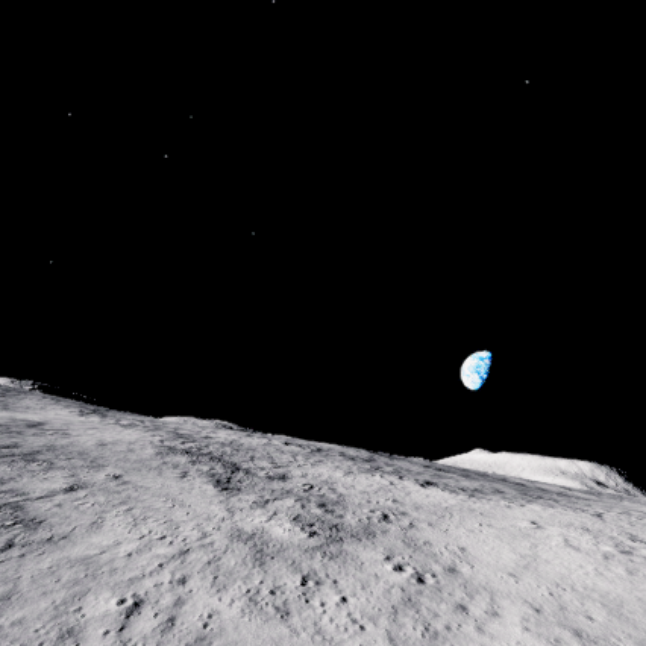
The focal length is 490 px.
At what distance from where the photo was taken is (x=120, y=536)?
17324mm

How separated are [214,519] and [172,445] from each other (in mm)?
25939

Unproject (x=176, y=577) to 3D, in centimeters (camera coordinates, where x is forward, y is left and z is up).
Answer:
(1423, 449, -791)

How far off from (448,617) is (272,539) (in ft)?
26.8

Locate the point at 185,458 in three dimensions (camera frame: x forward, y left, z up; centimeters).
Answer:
(3695, 1060, -1085)

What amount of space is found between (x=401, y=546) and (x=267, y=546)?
5.53 metres

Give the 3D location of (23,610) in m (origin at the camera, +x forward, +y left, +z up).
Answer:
(11.51, 7.43, -7.22)

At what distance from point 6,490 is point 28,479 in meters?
2.34

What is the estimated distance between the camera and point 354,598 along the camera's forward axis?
13.6 m

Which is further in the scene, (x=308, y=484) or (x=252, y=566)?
(x=308, y=484)

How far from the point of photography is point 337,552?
1764cm

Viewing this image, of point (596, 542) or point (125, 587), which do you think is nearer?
point (125, 587)

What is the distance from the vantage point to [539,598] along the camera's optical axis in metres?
14.3

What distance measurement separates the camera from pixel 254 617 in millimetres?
12073

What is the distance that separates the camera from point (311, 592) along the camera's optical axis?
13874 millimetres

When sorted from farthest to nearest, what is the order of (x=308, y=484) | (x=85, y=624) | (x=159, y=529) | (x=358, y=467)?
(x=358, y=467), (x=308, y=484), (x=159, y=529), (x=85, y=624)

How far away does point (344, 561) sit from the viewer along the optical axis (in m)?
16.7

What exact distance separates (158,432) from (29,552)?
142 ft

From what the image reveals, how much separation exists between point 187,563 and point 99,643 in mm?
5060

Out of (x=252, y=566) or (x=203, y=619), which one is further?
(x=252, y=566)

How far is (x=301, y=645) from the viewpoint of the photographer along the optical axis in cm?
1091

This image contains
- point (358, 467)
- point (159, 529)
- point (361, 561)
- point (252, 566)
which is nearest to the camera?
point (252, 566)

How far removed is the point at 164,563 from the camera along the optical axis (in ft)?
49.8
